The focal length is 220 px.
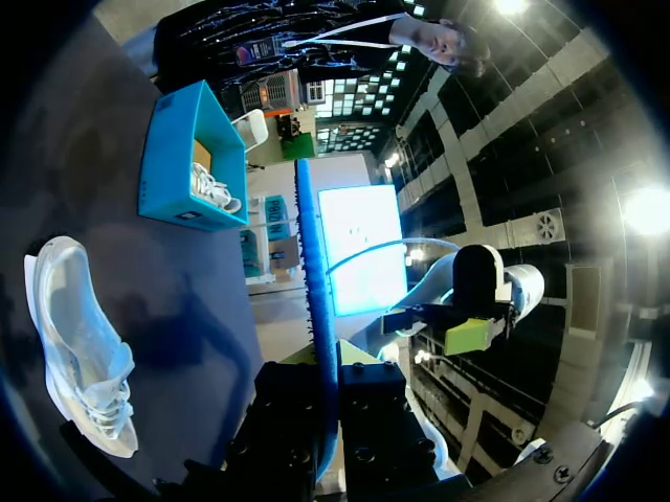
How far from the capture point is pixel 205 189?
1.520 feet

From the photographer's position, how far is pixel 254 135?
186.9 cm

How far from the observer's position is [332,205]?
1.750 m

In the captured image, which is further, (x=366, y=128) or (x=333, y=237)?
(x=366, y=128)

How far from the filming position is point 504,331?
0.570 ft

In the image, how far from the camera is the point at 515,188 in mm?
3034

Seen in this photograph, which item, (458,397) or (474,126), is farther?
(458,397)

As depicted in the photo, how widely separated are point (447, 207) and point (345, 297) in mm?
4699

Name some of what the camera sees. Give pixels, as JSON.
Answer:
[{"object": "blue brush", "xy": [315, 315]}]

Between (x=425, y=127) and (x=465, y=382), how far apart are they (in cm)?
742.8

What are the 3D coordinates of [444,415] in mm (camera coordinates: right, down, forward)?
(3651, 5235, 5167)

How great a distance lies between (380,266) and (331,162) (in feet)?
5.068

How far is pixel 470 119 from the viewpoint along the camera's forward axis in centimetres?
357.8

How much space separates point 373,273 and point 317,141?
675.9cm

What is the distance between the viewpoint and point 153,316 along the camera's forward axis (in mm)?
320

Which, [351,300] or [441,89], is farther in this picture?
[441,89]

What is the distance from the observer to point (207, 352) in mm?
504

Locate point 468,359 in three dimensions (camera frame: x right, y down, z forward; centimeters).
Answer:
(368.8, 280.8, 473.2)
